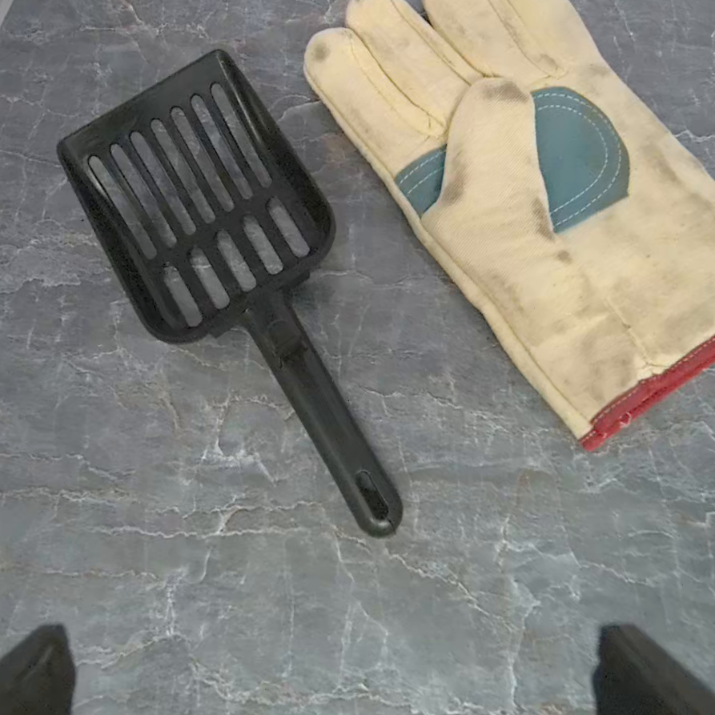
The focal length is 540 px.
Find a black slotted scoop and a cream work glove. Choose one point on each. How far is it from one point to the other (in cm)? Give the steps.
Black slotted scoop: at (208, 207), depth ≈ 28.4 cm
Cream work glove: at (548, 191), depth ≈ 26.9 cm
Difference in the image plane ≈ 17.3 cm
Depth difference = 28.4 - 26.9 = 1.5 cm
Total distance = √(difference in the image plane² + depth difference²) = √(17.3² + 1.5²) = 17.4 cm
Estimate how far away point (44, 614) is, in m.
0.242
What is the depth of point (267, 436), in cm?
25.6
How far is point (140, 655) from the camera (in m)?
0.235
